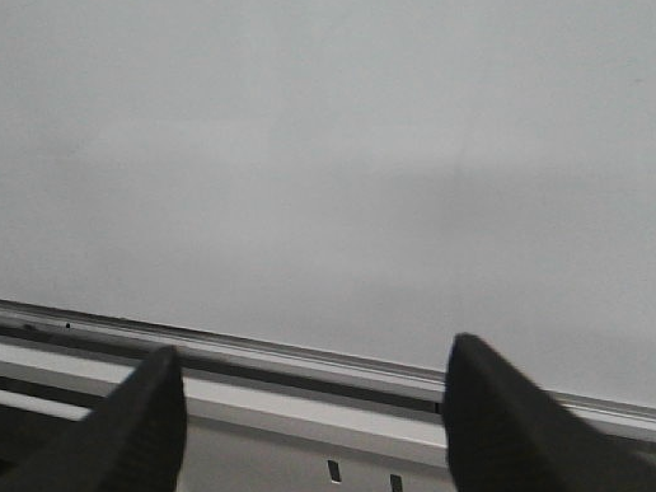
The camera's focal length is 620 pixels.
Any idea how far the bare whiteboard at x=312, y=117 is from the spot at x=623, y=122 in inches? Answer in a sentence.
That's roughly 4.3 inches.
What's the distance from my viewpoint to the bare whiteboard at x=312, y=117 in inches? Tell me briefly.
Looks like 9.3 inches.
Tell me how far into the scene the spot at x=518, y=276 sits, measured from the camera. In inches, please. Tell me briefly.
Close to 10.1 inches.
